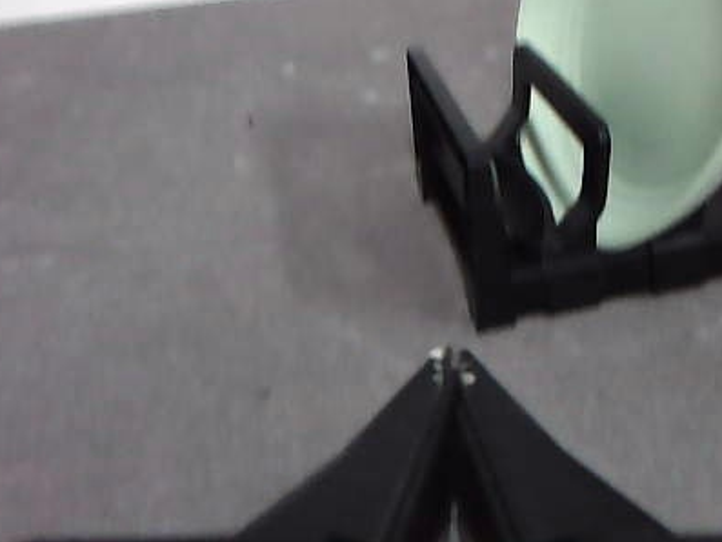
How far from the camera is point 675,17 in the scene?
0.318m

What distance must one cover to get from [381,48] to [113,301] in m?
0.307

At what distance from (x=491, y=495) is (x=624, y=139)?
0.945 ft

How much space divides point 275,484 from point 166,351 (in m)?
0.087

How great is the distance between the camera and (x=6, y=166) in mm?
490

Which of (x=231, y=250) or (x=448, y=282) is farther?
(x=231, y=250)

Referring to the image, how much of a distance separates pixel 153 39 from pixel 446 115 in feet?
1.304

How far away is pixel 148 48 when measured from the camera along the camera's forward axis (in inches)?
25.14

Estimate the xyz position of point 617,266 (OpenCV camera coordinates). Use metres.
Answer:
(0.102, -0.001, 0.320)

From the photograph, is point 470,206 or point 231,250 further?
point 231,250

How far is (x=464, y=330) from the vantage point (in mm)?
328

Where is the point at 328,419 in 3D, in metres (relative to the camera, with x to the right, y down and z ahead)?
(-0.011, 0.052, 0.298)

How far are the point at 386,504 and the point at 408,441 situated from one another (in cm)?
1.4

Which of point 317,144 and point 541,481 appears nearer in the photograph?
point 541,481

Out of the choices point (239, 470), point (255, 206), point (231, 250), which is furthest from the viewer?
point (255, 206)

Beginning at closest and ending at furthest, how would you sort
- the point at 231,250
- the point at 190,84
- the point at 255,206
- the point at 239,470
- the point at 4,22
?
the point at 239,470 < the point at 231,250 < the point at 255,206 < the point at 190,84 < the point at 4,22

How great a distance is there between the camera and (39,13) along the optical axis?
729 mm

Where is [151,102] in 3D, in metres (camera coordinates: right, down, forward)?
(-0.135, -0.110, 0.549)

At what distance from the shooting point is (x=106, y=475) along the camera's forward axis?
0.953 ft

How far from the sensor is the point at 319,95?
53.6 centimetres

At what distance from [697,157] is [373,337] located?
5.56 inches

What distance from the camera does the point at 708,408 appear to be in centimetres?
27.7

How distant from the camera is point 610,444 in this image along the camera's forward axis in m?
0.271
